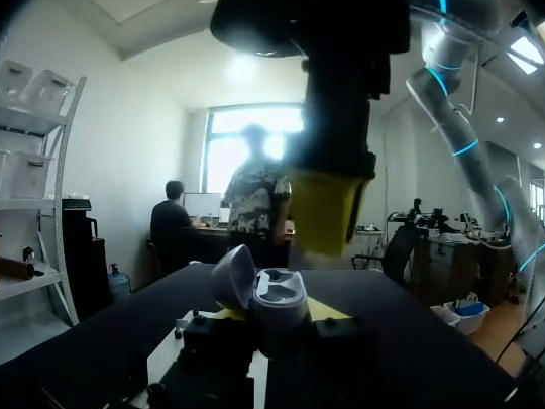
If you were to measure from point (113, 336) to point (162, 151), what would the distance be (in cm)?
264.0

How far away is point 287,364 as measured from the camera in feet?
0.71

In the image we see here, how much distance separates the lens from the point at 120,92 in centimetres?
151.3

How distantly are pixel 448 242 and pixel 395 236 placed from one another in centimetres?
47.3

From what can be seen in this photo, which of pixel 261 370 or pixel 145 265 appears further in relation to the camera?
pixel 145 265

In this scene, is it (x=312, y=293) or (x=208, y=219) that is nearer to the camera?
(x=312, y=293)

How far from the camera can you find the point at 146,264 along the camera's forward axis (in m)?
2.12

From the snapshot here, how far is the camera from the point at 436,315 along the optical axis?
0.29 metres

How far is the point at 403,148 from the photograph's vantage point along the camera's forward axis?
2441 mm

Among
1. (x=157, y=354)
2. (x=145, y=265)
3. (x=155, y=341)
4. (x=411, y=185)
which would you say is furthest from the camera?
(x=411, y=185)

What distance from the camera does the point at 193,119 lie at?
9.792ft

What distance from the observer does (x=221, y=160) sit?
2957mm

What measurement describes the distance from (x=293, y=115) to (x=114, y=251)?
2761 mm

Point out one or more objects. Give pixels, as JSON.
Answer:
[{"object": "open earbud case", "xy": [277, 296]}, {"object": "lid", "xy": [234, 276]}]

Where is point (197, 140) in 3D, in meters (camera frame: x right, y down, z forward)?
(-1.129, -0.967, 2.966)

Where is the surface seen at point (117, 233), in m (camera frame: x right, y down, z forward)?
(-1.533, 0.259, 1.678)

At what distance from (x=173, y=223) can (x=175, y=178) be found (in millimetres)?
1058

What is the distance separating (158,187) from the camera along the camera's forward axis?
238.0cm
